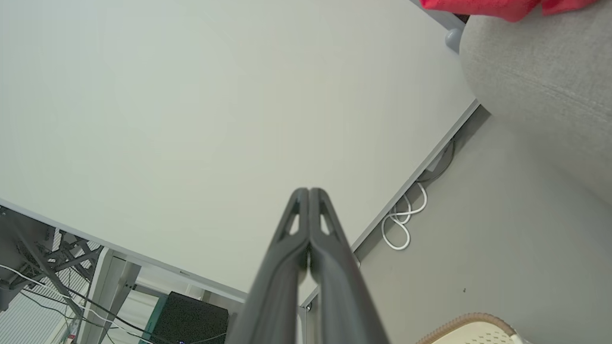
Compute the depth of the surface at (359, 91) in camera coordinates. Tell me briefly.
Its depth is about 69.5 cm.
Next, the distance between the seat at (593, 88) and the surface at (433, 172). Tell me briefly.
About 66.2 cm.
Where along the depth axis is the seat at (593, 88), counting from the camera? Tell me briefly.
20.1 cm.
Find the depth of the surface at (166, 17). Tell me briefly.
Depth: 60.8 cm.
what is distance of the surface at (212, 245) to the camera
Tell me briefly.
Its depth is about 89.7 cm.
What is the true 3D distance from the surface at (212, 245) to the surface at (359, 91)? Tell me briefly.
I get 62.3 cm.
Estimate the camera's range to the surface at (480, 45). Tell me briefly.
Depth: 35.1 cm.
